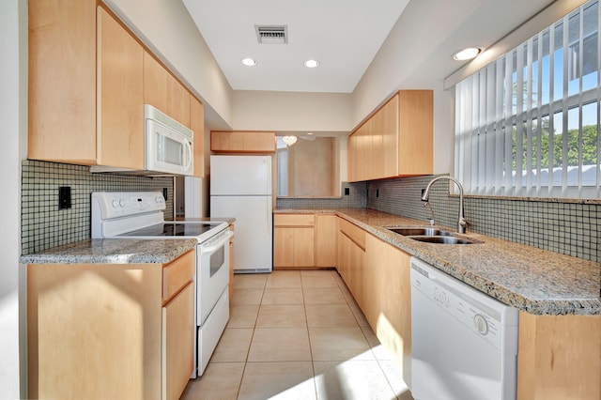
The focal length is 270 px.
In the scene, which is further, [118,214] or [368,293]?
[368,293]

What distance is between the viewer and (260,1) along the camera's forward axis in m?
1.95

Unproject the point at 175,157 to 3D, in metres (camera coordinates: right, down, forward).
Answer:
(-0.87, -0.30, 1.86)

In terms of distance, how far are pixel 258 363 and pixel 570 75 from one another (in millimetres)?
2325

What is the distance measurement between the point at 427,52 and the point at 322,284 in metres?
2.59

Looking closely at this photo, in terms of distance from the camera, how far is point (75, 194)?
58.4 inches

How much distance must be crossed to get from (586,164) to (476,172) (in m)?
0.72

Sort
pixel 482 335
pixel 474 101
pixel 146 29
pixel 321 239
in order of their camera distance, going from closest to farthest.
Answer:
pixel 482 335 → pixel 146 29 → pixel 474 101 → pixel 321 239

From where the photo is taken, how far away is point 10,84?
1113 mm

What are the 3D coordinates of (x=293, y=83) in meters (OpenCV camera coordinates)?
(-0.09, -1.48, 3.42)

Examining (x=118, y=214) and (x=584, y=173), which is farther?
(x=118, y=214)

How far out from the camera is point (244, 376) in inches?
66.5

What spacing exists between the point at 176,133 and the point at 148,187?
68 cm

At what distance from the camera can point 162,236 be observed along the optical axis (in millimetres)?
1636

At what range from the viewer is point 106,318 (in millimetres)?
1177

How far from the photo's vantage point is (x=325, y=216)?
12.5 ft

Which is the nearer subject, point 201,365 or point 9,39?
point 9,39

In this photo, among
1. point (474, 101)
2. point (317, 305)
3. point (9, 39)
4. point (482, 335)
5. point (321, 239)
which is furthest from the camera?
point (321, 239)

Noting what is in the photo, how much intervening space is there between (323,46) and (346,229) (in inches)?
76.4

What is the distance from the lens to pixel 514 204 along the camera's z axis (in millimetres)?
1525

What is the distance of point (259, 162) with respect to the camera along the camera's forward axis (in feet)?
11.7

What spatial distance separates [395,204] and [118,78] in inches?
109

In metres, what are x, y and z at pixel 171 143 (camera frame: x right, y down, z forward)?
(-0.87, -0.38, 1.80)
